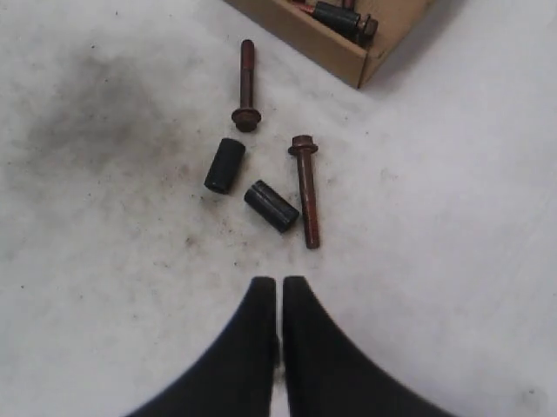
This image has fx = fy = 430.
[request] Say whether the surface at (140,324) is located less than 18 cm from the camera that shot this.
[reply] No
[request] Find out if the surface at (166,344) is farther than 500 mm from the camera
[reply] No
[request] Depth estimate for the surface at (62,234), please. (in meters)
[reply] 0.278 m
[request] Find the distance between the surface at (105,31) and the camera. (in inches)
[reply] 13.0 in
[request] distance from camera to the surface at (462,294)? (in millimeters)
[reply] 263 mm
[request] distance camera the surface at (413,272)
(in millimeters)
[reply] 268 mm
